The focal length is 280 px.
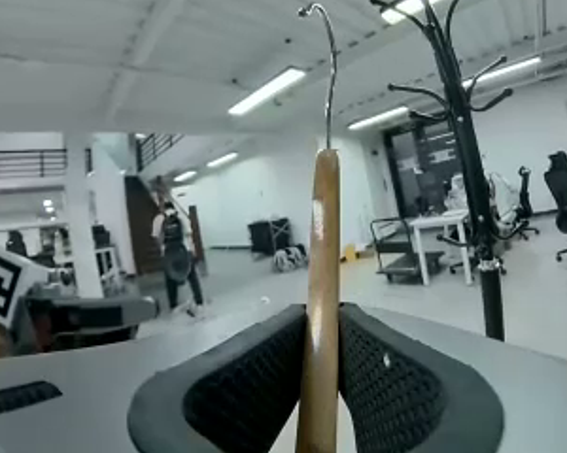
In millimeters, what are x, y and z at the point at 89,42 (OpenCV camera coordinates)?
(-1774, -1513, 1957)

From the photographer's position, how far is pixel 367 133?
490.2 centimetres

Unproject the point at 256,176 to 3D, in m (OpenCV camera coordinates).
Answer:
(-0.540, -0.955, 5.462)

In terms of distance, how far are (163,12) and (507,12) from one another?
3479 millimetres

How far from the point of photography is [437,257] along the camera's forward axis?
3335mm

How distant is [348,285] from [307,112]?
3.016 m

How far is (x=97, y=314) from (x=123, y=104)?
389.9 cm

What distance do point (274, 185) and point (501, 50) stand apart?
4.463 meters

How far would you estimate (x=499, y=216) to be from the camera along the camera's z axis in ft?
8.378

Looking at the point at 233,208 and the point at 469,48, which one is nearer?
the point at 469,48

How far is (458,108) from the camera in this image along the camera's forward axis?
0.548 m

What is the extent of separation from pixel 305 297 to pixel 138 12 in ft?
11.375

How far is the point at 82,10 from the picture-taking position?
155.2cm

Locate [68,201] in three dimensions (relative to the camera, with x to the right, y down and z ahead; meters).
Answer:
(-2.673, -0.210, 3.186)

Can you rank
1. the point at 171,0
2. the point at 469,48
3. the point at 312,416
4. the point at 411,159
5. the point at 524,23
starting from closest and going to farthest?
the point at 312,416 → the point at 171,0 → the point at 524,23 → the point at 469,48 → the point at 411,159

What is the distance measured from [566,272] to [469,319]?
1.232m

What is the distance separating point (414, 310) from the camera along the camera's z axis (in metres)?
2.527

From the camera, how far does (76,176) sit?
10.666ft

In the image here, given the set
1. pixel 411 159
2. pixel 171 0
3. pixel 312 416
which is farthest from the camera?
pixel 411 159

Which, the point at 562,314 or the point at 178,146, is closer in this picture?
the point at 562,314

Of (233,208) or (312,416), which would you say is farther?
(233,208)

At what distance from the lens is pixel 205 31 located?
2167 mm

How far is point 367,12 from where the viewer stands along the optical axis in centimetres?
209.2
